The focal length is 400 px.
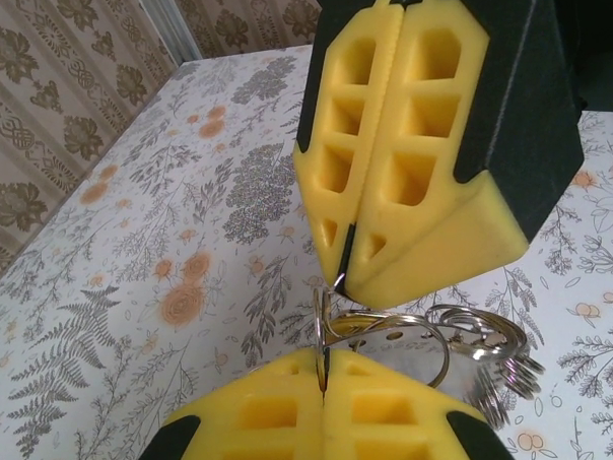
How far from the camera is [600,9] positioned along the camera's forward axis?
82mm

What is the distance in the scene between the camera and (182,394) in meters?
0.314

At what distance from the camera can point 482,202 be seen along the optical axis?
69mm

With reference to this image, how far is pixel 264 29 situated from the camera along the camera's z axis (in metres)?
0.714

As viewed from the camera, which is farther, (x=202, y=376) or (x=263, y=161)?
(x=263, y=161)

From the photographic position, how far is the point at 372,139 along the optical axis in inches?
3.29

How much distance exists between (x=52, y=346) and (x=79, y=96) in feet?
1.305

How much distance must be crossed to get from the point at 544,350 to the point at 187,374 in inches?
10.51

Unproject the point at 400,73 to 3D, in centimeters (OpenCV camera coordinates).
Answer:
(1.9, -3.2, 7.9)

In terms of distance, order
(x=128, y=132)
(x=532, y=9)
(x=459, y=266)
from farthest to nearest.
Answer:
(x=128, y=132) > (x=459, y=266) > (x=532, y=9)

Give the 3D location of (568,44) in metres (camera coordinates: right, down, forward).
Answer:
(0.057, -0.040, 0.083)

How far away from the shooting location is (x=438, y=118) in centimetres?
7.7

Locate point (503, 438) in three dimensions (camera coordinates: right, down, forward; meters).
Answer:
(0.119, 0.126, 0.235)

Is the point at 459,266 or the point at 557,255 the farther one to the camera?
the point at 557,255

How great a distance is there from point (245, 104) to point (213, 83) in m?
0.110

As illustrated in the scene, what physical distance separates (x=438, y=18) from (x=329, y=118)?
31mm

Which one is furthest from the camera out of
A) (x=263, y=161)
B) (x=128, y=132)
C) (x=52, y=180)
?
(x=128, y=132)

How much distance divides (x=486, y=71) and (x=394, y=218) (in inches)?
1.21

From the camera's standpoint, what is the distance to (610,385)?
0.236 meters

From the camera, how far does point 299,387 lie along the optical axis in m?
0.073

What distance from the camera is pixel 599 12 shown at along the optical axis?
0.271 feet

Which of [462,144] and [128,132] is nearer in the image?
[462,144]

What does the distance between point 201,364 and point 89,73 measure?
523 millimetres
